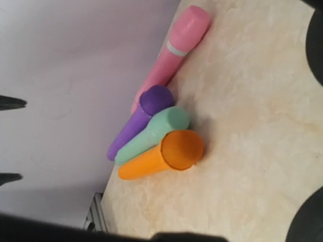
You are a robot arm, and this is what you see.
[request] Which lies at a shorter distance from the camera: pixel (201, 93) or pixel (59, 19)?
[reply] Pixel (201, 93)
[request] Find out if pixel (12, 129) is farther than 49 inches from the camera
Return a boolean.
[reply] False
[request] Report the depth value at pixel (114, 210).
[reply] 24.3 inches
[request] Check which of pixel (282, 21) and pixel (120, 60) is farther from the camera.
[reply] Pixel (120, 60)
[request] How long would a straight line from pixel (201, 93) to pixel (282, 21) be?
[reply] 5.9 inches
[request] Pixel (127, 19) is how far from pixel (114, 210)?
[reply] 14.4 inches
[request] Camera distance of pixel (127, 19)?
[reply] 24.7 inches
